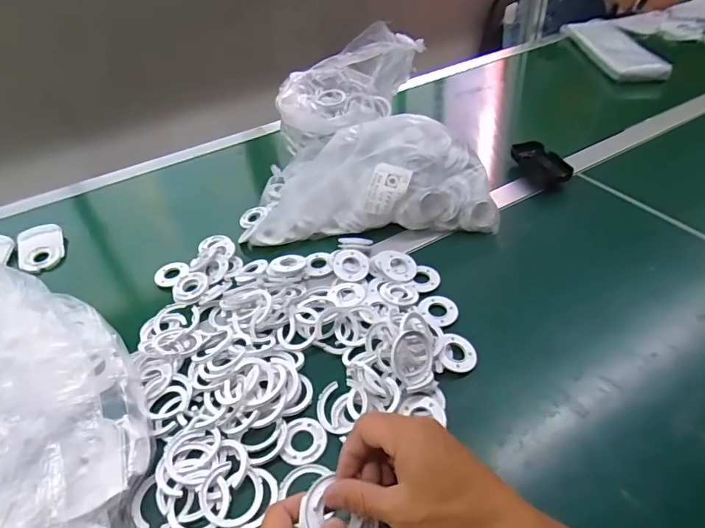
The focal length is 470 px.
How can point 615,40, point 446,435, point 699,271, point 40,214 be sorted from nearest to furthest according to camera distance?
point 446,435 < point 699,271 < point 615,40 < point 40,214

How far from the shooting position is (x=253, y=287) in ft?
1.833

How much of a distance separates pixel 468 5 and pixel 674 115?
128.9 centimetres

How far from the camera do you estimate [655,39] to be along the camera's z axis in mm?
1171

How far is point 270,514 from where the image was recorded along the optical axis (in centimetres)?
32.5

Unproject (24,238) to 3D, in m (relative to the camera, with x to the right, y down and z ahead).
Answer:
(-0.471, -0.037, 0.672)

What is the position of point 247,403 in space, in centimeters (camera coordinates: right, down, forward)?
(-9.8, 13.0, 43.7)

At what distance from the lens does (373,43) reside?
29.80 inches

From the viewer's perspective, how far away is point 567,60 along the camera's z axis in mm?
1237

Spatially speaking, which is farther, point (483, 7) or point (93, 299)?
point (483, 7)

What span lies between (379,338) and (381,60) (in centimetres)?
52.5

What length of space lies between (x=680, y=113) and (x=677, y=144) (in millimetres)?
73

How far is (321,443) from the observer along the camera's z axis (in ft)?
1.395

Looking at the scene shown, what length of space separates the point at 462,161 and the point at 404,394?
1.134ft

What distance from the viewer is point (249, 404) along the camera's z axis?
17.19 inches

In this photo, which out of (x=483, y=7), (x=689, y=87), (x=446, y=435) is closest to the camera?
(x=446, y=435)

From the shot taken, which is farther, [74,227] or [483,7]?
[483,7]

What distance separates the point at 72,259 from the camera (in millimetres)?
1746

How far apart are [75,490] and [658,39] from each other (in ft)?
4.812

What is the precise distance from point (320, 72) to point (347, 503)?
67.1 cm

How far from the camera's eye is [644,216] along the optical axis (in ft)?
2.078

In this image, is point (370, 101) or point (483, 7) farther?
point (483, 7)

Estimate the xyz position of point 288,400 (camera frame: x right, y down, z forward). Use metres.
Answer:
(-0.061, 0.130, 0.444)
